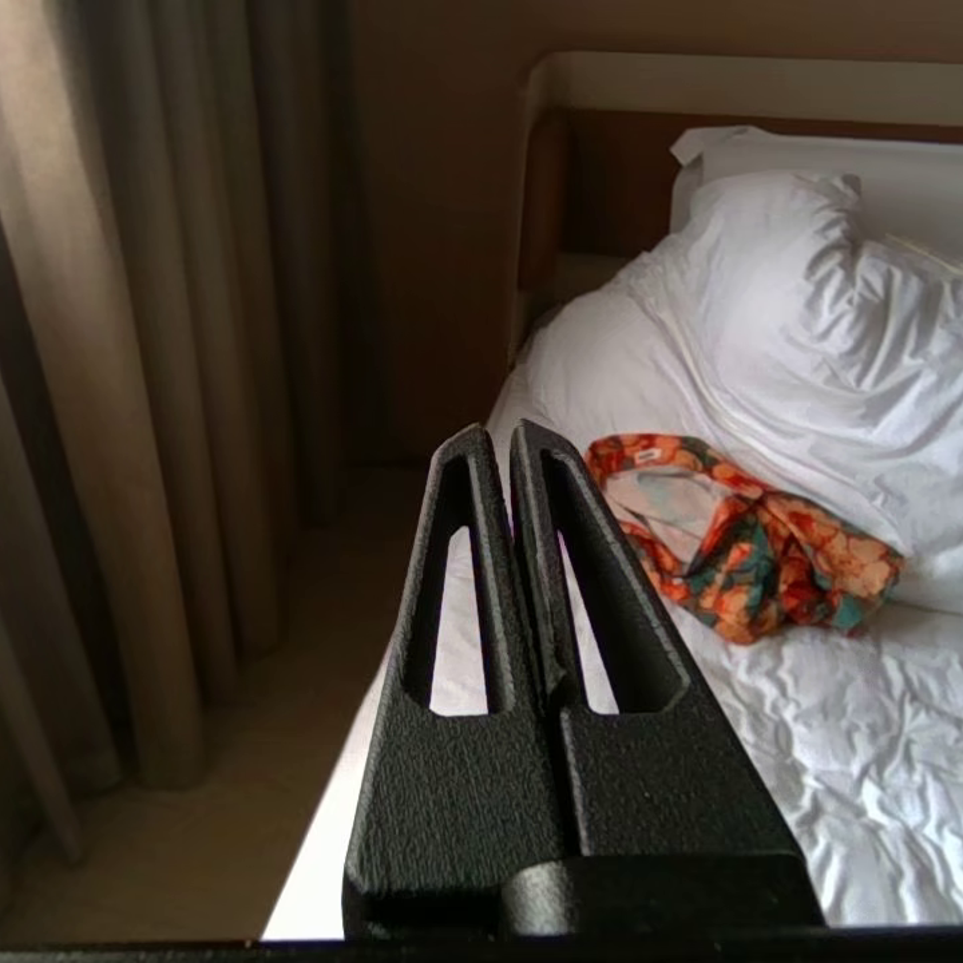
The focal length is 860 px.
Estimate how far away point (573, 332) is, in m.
1.45
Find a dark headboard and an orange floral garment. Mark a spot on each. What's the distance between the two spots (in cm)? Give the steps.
Dark headboard: at (601, 162), depth ≈ 173.9 cm
Orange floral garment: at (755, 559), depth ≈ 105.8 cm
Gap across the image ≈ 75.4 cm
Depth gap = 173.9 − 105.8 = 68.1 cm
Distance = √(gap across the image² + depth gap²) = √(75.4² + 68.1²) = 101.6 cm
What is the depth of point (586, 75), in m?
1.69
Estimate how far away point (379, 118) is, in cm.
186.5
